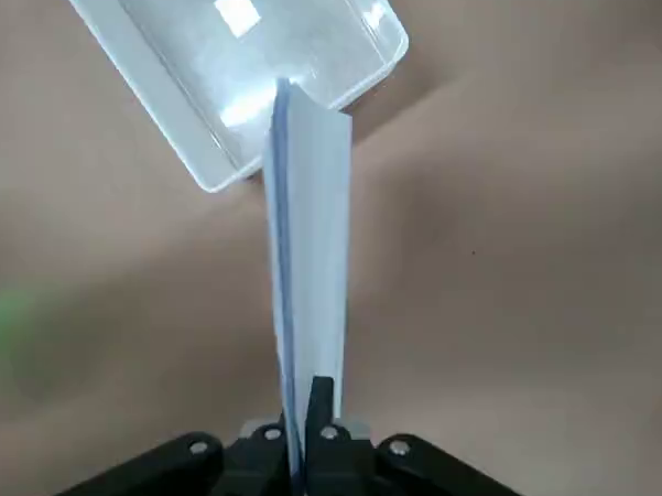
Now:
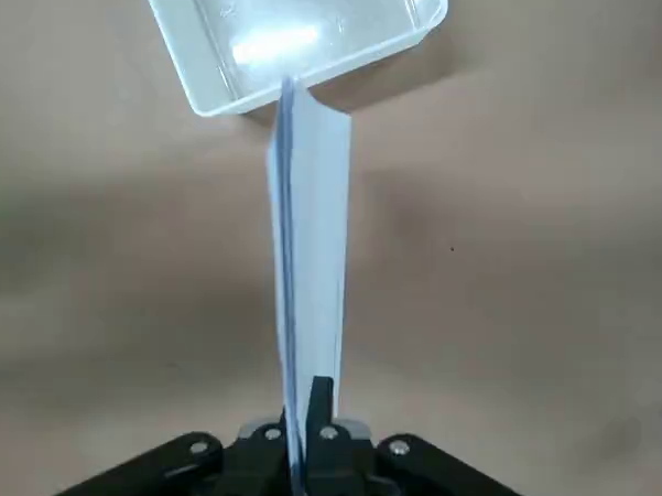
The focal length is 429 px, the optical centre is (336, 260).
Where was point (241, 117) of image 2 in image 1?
[246, 183]
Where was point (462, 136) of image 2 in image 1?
[453, 147]
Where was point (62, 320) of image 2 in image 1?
[121, 405]
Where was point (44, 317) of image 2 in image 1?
[105, 406]
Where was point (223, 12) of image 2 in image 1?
[208, 92]
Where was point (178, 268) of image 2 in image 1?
[218, 332]
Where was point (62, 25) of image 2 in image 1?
[71, 140]
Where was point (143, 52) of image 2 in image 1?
[145, 145]
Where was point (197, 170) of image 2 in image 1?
[215, 238]
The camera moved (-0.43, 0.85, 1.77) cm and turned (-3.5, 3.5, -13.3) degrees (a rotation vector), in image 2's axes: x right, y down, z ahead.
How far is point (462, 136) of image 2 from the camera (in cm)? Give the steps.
In image 1: (453, 147)
Lens distortion: small
With the camera's turn undone = (453, 147) rotated by (3.5, -3.5, 13.3) degrees = (453, 148)
Disparity in y = 148 - 136 = 12 px
Pixels from centre = 148 - 260 = -112 px
Depth = (focal length * move down - pixels from centre * move ahead) / disparity = (429 * 0.85 - (-112) * 1.77) / 12 = (364.65 - (-198.24)) / 12 = 562.89 / 12 = 46.9 cm
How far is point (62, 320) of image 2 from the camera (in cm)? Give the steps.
In image 1: (121, 405)
Lens distortion: small
With the camera's turn undone = (121, 405) rotated by (3.5, -3.5, 13.3) degrees = (65, 324)
Disparity in y = 324 - 320 = 4 px, too small to triangulate
Depth by eye ~ 57.3 cm
